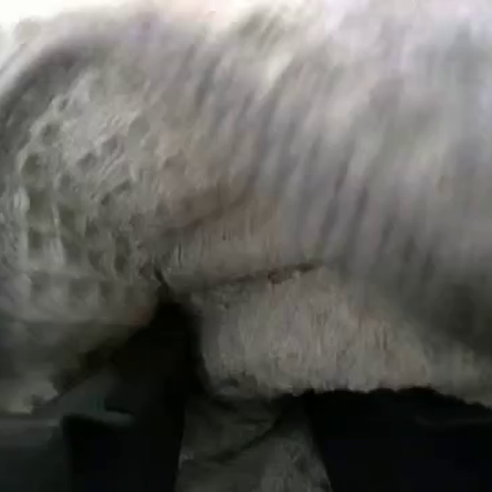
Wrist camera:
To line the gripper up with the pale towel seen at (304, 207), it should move 0.006 m right and 0.039 m up.
